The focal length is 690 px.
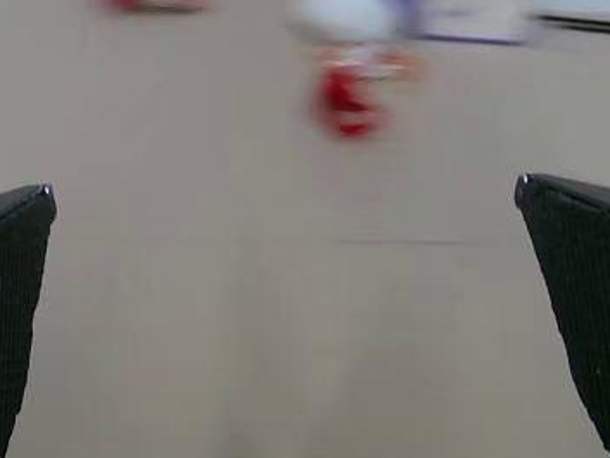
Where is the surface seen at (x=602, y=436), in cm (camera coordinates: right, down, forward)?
(3.5, 2.4, 8.6)

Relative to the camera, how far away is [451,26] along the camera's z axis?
0.553 metres

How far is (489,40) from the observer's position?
0.562 m

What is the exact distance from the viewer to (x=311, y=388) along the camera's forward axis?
0.204 metres

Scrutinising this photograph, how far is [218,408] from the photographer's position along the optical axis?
0.621 feet

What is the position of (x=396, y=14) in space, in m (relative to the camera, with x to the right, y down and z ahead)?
(0.072, -0.170, 0.538)

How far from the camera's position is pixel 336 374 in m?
0.209

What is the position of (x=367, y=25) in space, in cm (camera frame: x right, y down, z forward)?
(4.6, -15.1, 50.0)

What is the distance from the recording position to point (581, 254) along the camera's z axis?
90 mm

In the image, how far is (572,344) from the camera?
9.3 centimetres

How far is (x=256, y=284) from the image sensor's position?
9.40 inches

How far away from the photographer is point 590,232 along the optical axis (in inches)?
3.45
